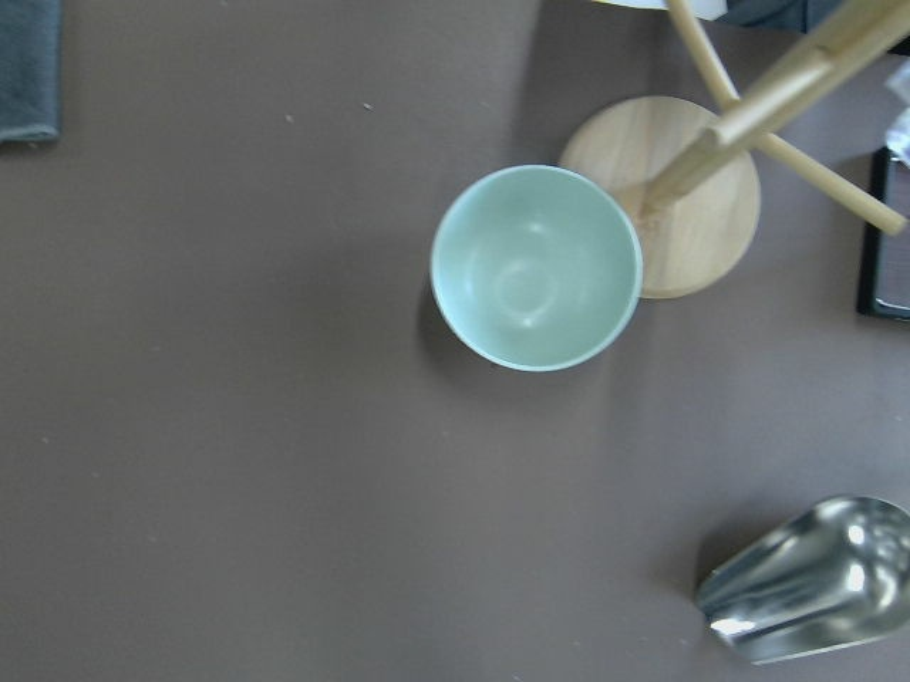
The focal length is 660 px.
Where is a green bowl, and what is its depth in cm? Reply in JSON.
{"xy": [535, 262], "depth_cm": 46.4}
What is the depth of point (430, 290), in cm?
46.8
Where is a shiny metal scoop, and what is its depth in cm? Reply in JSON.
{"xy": [819, 586], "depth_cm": 43.9}
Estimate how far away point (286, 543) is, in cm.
44.8
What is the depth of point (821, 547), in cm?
43.7
